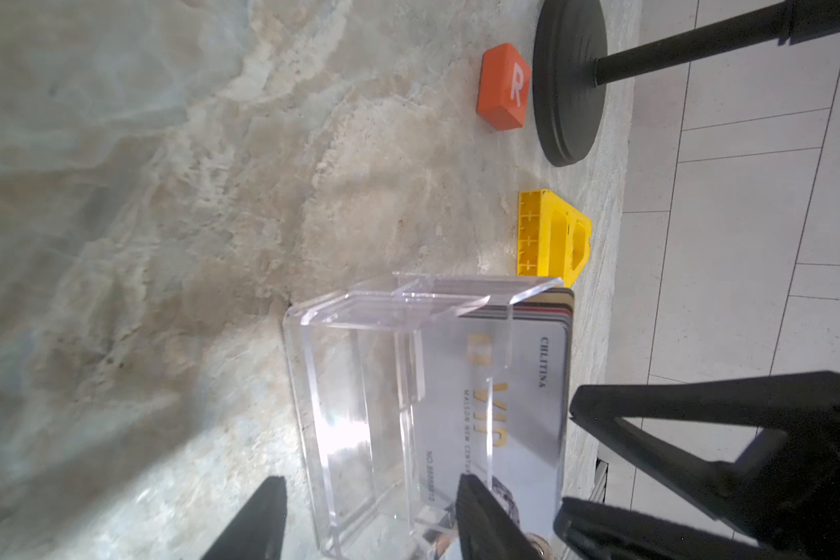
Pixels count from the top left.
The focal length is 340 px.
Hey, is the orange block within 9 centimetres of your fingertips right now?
Nope
